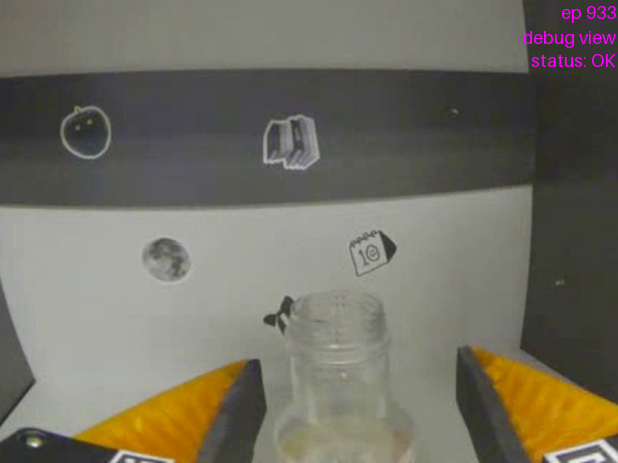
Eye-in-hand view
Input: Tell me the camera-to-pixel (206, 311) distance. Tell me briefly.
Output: It's 38.6 cm away.
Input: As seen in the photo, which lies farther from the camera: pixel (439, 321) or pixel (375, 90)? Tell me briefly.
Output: Pixel (439, 321), it's more distant.
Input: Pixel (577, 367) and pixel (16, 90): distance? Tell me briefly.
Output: My estimate is 56.8 cm.
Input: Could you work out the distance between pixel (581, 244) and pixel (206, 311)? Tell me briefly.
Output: Approximately 32.6 cm.
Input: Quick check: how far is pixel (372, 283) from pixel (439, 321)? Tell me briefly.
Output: That's roughly 8.6 cm.
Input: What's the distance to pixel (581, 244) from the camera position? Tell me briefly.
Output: Close to 33.9 cm.
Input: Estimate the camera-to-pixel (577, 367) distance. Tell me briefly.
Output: Estimated at 35.6 cm.
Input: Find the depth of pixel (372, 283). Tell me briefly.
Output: 39.8 cm, roughly.
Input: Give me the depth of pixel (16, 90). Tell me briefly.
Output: Around 31.4 cm.
